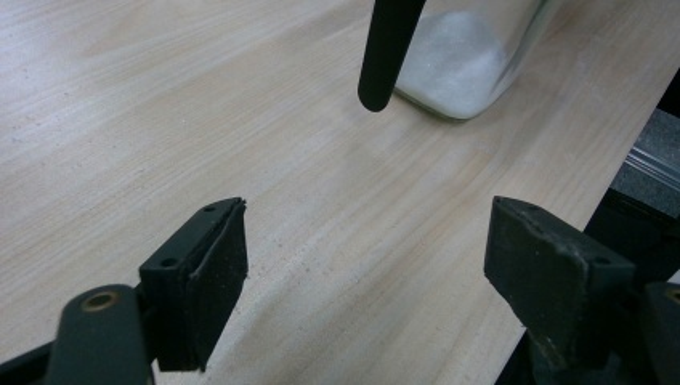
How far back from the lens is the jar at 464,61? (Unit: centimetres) Maybe 20.9 centimetres.
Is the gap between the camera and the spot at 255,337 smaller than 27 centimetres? yes
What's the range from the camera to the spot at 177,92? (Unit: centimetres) 17.5 centimetres from the camera.
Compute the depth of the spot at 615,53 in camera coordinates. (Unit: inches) Its depth is about 9.0 inches.
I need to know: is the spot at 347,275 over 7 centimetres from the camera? yes
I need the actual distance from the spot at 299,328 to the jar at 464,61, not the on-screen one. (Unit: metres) About 0.178 metres, straight-line.
